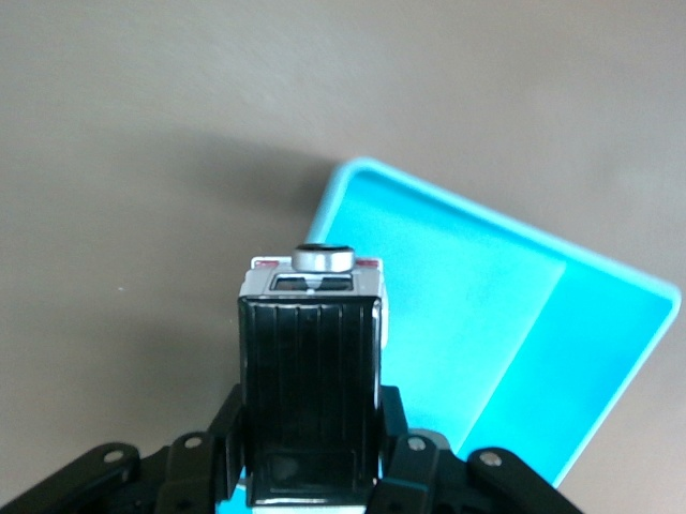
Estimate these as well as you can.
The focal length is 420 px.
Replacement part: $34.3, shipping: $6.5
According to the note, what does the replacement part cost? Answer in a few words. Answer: $34.3
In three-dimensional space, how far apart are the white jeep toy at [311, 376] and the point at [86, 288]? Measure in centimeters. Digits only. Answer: 25.3
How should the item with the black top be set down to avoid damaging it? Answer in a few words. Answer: Lower it gently before releasing
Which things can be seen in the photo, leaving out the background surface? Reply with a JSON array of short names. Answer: ["toy vehicle", "blue tray", "black gripper fingers"]
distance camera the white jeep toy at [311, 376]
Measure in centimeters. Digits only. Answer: 13.7
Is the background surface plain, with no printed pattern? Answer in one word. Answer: Yes
